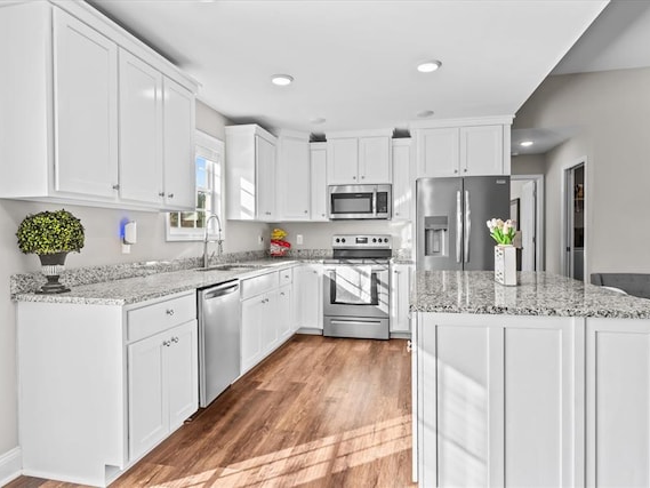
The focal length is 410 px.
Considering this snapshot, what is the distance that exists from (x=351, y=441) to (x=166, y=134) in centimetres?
224

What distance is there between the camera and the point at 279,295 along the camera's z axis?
416cm

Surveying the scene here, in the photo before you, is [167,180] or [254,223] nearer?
[167,180]

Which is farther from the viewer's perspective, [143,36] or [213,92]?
[213,92]

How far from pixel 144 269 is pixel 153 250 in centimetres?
21

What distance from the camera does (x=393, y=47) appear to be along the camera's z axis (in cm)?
276

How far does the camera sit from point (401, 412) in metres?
2.73

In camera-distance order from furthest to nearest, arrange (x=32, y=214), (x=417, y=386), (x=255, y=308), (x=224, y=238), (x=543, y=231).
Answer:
1. (x=543, y=231)
2. (x=224, y=238)
3. (x=255, y=308)
4. (x=32, y=214)
5. (x=417, y=386)

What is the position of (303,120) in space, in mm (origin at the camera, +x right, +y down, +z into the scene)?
(-238, -1355, 4539)

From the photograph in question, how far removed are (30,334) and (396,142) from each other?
4034 mm

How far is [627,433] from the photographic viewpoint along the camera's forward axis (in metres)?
1.61

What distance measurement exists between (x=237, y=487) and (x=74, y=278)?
143 centimetres

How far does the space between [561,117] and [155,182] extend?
459 cm

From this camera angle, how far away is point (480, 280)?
255 cm

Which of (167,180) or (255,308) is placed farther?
(255,308)

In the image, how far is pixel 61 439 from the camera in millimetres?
1982

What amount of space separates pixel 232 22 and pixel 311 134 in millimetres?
2740

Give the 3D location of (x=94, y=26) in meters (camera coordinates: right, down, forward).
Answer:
(-1.17, -1.10, 2.10)

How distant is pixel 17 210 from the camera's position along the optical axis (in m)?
2.05

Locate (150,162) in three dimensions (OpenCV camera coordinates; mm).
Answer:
(-1086, -504, 2572)

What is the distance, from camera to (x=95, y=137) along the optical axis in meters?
2.12

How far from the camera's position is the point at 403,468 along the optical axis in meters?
2.09

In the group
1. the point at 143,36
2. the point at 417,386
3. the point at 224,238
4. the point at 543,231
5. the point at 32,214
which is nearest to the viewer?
the point at 417,386
